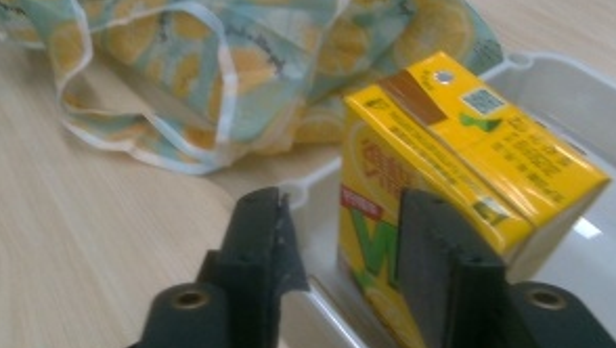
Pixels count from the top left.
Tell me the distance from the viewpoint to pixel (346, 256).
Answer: 19.8 cm
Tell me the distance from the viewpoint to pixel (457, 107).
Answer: 13.5 cm
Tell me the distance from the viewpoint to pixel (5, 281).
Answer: 22.0 cm
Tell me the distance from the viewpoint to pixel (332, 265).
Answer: 22.5 cm
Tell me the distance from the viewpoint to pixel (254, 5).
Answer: 25.0 cm
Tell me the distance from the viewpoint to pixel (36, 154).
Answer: 27.5 cm
